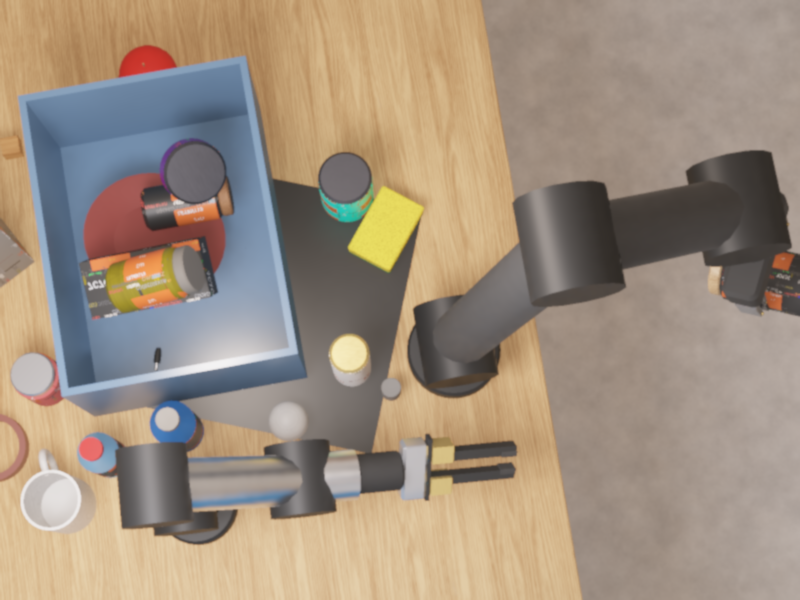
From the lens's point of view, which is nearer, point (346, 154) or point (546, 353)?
point (346, 154)

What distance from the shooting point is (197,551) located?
7.216ft

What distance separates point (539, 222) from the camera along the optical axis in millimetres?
1614

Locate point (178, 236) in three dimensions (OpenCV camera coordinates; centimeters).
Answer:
(-30.7, -8.8, 222.7)

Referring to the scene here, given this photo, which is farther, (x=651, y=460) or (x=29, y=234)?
(x=651, y=460)

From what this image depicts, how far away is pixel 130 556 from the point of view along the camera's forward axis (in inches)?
86.54

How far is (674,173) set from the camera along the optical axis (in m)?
3.07

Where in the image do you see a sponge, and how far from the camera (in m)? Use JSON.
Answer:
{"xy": [386, 229], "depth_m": 2.254}

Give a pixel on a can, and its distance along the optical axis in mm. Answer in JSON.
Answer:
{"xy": [350, 359], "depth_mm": 2112}

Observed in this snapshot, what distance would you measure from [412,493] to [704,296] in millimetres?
1163

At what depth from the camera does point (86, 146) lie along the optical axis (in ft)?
7.55

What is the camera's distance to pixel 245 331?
7.388 ft

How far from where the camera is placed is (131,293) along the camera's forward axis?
80.49 inches

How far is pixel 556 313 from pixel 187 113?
3.308 feet

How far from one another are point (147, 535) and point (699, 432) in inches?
46.88

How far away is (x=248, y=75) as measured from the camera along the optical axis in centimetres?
209.5

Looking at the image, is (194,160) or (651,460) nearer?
(194,160)

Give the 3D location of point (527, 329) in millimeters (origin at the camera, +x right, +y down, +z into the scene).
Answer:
(179, 41, 2257)

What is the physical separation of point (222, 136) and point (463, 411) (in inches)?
20.59
